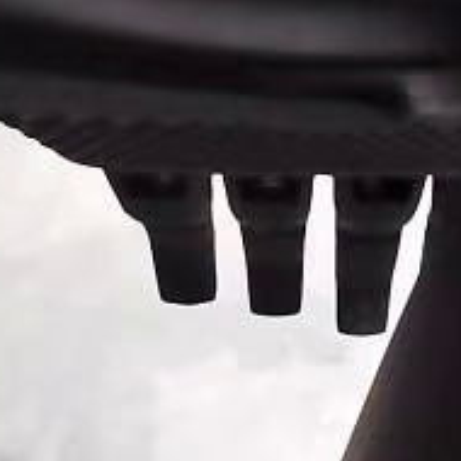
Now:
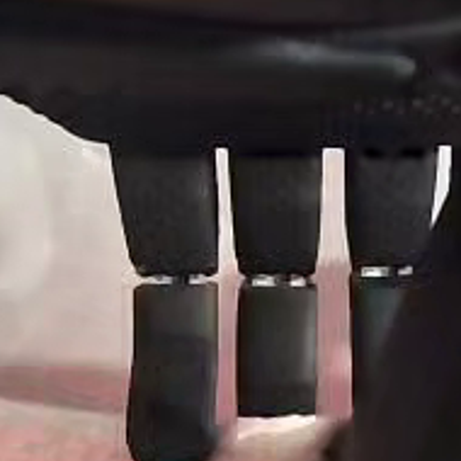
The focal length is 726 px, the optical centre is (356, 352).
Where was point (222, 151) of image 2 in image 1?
on the gripper
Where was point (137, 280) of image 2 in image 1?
moved
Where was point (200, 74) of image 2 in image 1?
on the gripper
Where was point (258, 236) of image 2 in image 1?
on the gripper
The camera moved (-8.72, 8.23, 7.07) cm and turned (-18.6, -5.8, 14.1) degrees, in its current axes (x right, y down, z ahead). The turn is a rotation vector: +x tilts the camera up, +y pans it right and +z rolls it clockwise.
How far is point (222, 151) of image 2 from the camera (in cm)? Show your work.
In image 1: it moves with the camera, so can't triangulate
Depth by eye ≈ 6.1 cm
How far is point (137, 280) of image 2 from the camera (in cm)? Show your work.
In image 1: it moved, so can't triangulate
Depth by eye ≈ 5.5 cm
